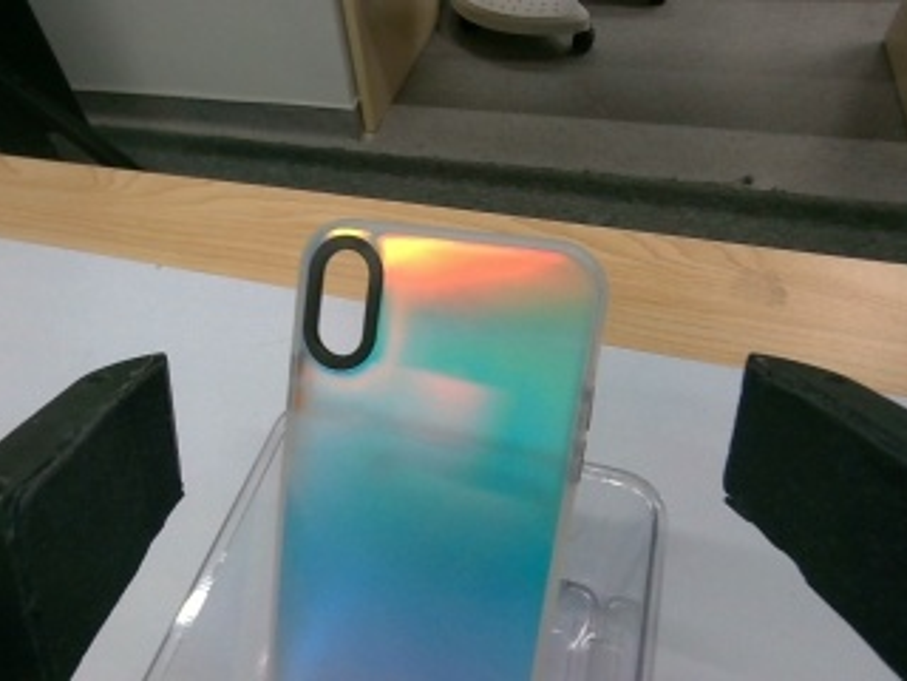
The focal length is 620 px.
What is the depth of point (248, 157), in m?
1.523
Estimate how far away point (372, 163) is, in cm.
145.9
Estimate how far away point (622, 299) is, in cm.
30.0
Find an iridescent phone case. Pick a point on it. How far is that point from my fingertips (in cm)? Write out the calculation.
Where the fingertips would meet: pixel (444, 375), depth ≈ 11.2 cm
Iridescent phone case: pixel (440, 415), depth ≈ 14.4 cm
Ahead = object depth - fingertip depth = 14.4 - 11.2 = 3.2 cm
Right of the fingertips ≈ 0.2 cm
Down from the fingertips ≈ 1.1 cm
Distance = sqrt(ahead^2 + right^2 + down^2) = sqrt(3.2^2 + 0.2^2 + 1.1^2) = 3.4 cm
